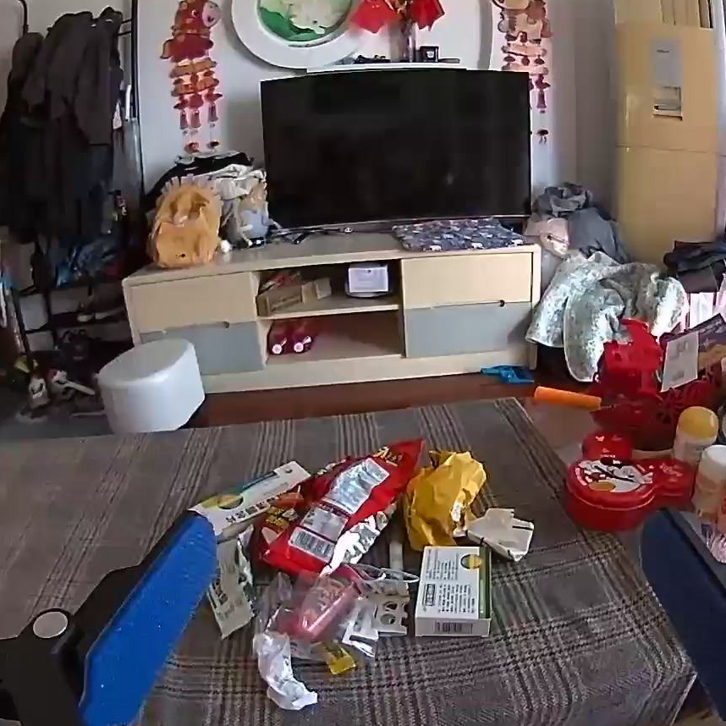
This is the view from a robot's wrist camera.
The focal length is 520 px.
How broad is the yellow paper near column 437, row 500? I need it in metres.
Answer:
0.071 metres
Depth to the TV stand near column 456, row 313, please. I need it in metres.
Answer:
1.794 metres
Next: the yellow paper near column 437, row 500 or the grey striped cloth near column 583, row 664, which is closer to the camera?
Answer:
The grey striped cloth
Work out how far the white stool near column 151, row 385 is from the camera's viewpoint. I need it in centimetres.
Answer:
137.1 centimetres
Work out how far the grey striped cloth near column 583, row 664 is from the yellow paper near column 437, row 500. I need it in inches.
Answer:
8.7 inches
